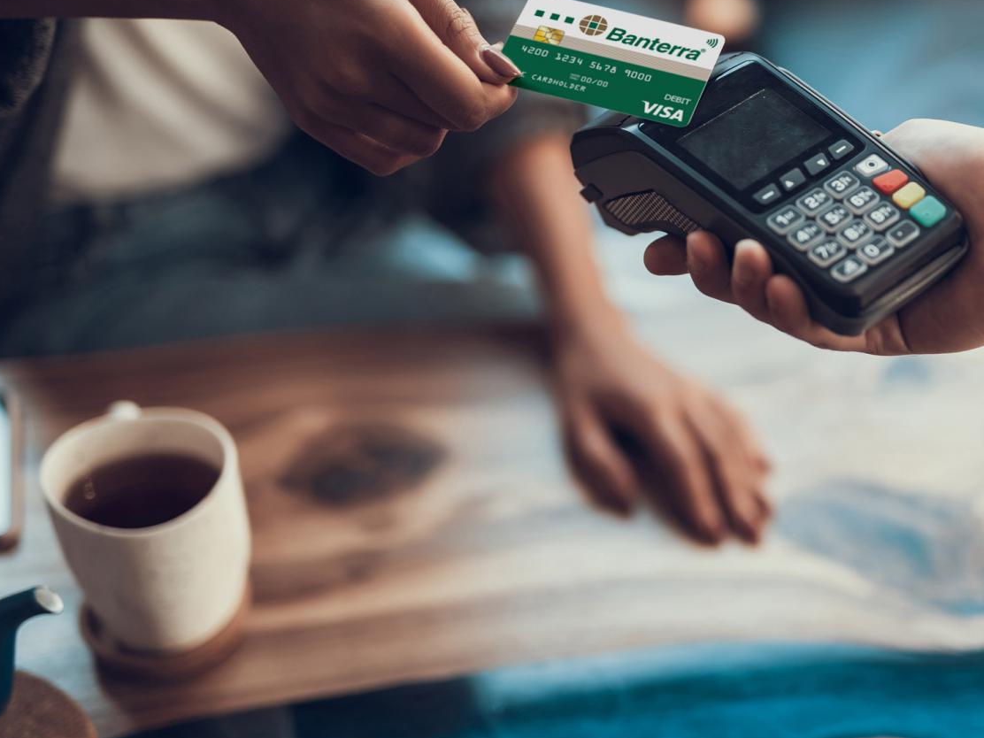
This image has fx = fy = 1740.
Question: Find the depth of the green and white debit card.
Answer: approximately 691 mm

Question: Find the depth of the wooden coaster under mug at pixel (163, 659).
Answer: approximately 749 mm

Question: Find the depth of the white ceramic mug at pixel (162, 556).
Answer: approximately 708 mm

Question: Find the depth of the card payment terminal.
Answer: approximately 736 mm

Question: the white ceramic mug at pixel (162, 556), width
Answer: approximately 78 mm

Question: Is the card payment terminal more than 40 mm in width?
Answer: yes

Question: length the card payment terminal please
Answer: approximately 164 mm

